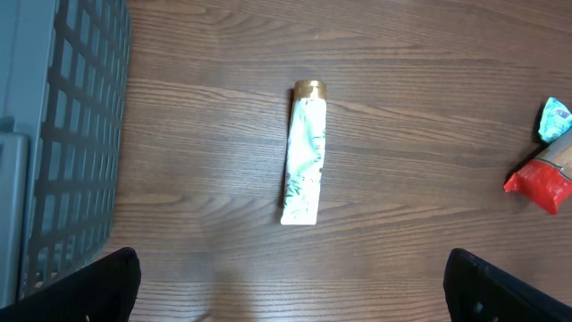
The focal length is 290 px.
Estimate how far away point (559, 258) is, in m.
0.550
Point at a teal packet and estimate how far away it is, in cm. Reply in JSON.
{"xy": [557, 119], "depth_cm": 54.5}
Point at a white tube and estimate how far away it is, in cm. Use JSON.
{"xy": [307, 137], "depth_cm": 41.9}
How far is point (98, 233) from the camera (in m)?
0.316
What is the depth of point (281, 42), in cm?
46.2
